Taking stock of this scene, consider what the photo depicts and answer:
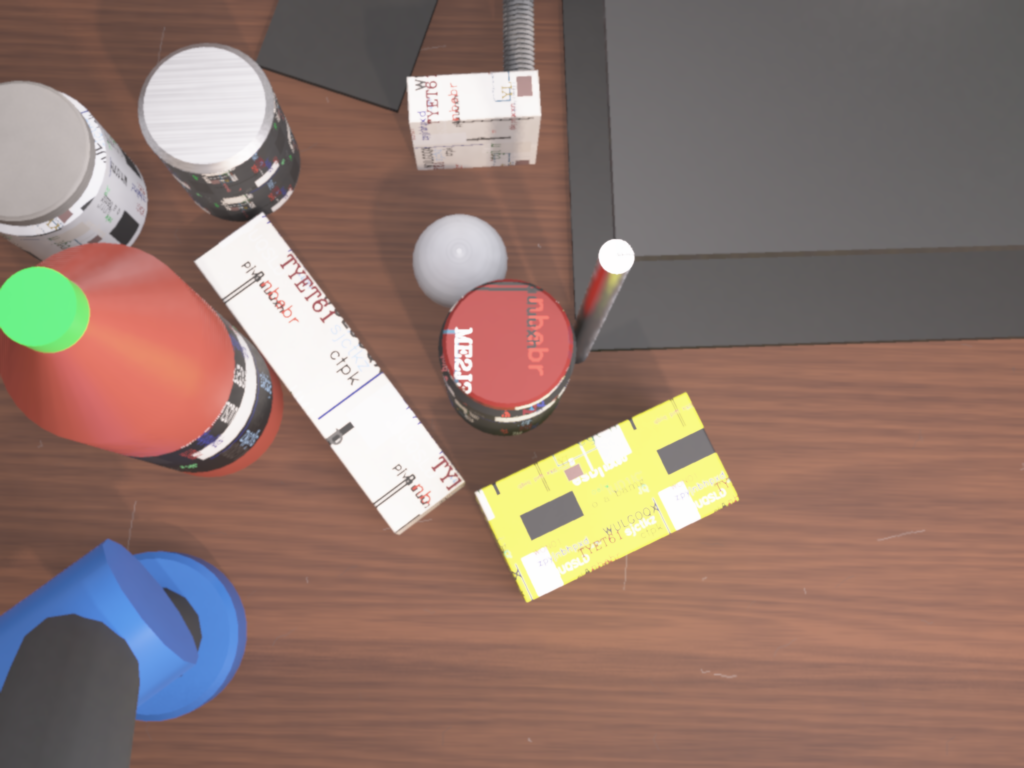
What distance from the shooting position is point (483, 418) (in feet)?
2.338

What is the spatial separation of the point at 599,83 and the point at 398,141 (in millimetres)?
131

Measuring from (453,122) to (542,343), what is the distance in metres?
0.148

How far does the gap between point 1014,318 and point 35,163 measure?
0.579 m

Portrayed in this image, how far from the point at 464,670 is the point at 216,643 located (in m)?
0.146

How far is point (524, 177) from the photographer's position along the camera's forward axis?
0.818 meters

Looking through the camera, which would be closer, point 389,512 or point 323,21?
point 389,512

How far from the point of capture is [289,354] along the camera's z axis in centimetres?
76.4

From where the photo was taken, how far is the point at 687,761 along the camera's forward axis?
0.772m

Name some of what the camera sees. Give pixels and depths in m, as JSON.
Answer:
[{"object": "can", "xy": [220, 131], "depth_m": 0.705}]

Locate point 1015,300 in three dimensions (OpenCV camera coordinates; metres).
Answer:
(0.310, -0.051, 0.803)

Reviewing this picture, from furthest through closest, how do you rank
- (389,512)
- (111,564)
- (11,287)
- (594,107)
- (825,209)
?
(594,107)
(389,512)
(111,564)
(825,209)
(11,287)

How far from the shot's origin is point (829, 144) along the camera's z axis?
559 mm

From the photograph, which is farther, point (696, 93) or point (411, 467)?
point (411, 467)

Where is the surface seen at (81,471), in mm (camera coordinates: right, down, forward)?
(-261, 53, 789)

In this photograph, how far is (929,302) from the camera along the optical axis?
2.631 feet

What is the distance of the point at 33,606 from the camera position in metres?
0.592

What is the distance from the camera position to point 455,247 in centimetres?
75.4
